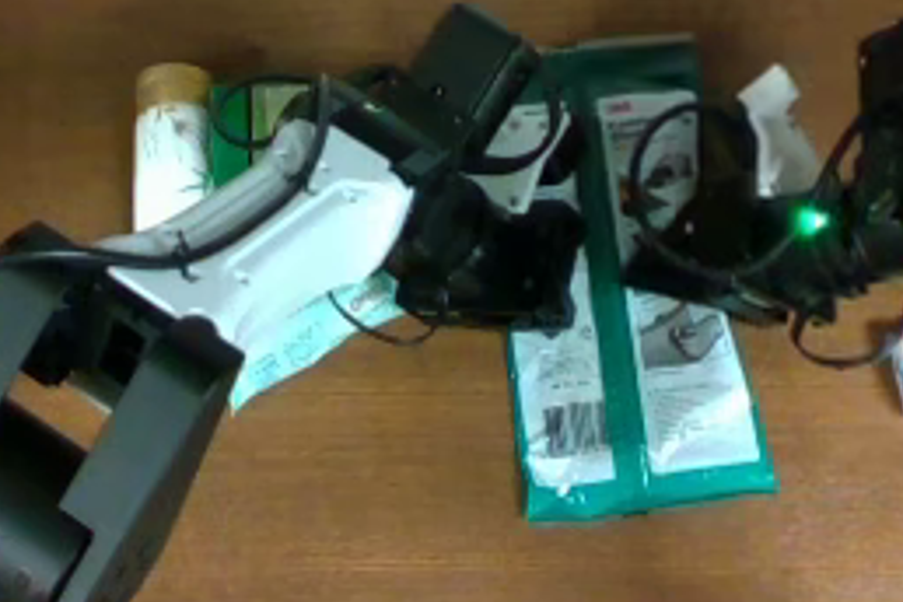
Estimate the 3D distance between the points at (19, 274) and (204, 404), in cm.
7.7
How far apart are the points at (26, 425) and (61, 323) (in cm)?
3.8
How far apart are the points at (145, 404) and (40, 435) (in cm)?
5.1
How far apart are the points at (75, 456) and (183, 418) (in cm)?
5.3
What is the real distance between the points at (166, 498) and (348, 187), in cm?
17.4
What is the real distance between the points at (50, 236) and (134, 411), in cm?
6.8
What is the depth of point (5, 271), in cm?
53.1
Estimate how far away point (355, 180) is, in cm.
65.8
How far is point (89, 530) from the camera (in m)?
0.525
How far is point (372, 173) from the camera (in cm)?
66.7
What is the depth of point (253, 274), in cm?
57.5
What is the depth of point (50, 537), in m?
0.524
